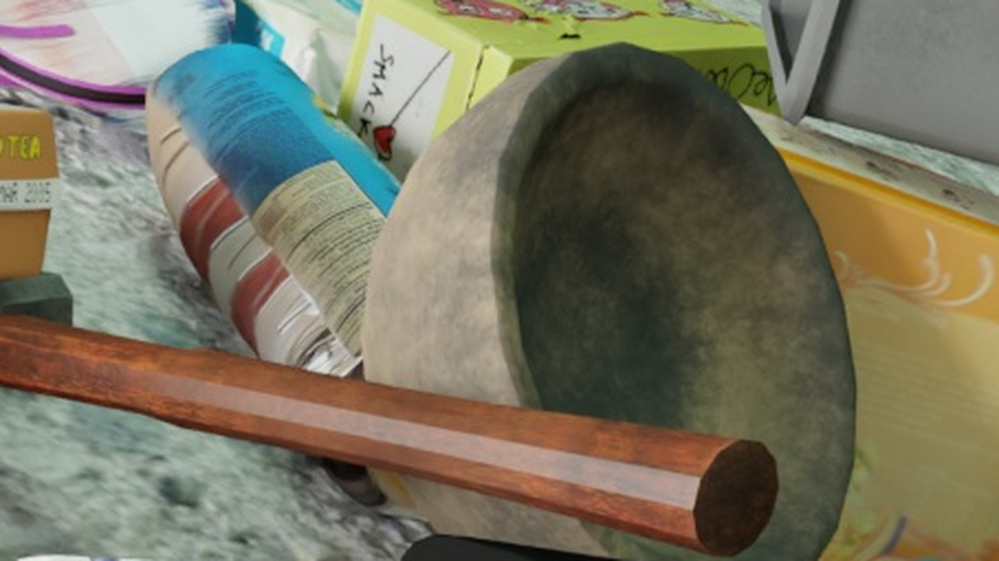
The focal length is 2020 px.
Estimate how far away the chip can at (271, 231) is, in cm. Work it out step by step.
Edges: (148, 92), (362, 361)
Actual size parallel to the image plane ≈ 11.9 cm
Size in pixels = sqrt((362 - 148)^2 + (361 - 92)^2) = 344 px
Depth = focal length * actual size / size in pixels = 2020 * 11.9 / 344 = 69.9 cm
